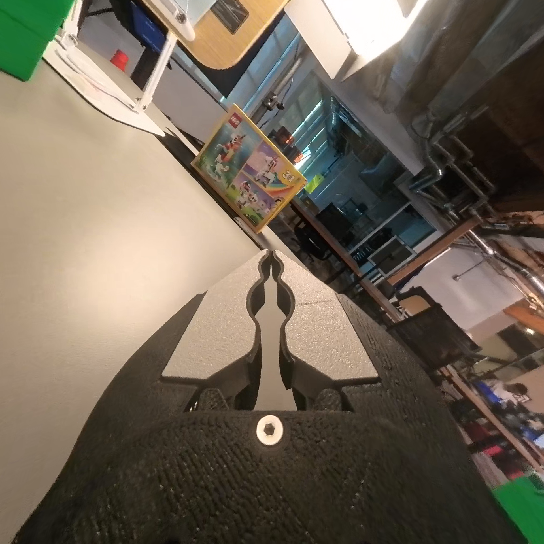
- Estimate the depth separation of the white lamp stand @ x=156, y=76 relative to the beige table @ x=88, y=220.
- 21.7 cm farther.
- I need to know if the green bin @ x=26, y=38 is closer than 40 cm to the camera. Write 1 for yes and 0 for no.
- 1
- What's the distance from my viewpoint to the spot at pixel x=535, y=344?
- It's roughly 484.0 cm from the lens.
